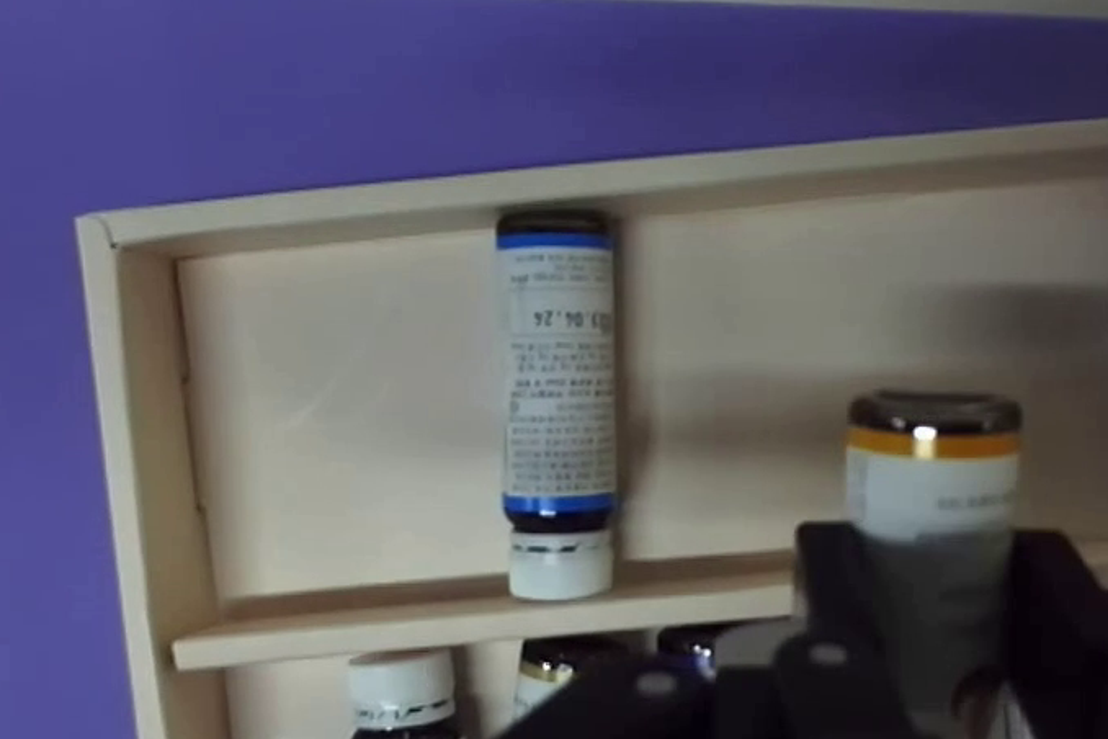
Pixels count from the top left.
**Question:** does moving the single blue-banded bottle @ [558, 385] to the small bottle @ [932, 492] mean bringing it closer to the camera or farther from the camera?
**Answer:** closer

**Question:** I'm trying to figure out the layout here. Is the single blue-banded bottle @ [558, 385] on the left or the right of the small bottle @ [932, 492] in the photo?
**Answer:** left

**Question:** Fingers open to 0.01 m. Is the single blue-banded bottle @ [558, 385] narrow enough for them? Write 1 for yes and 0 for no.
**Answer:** 0

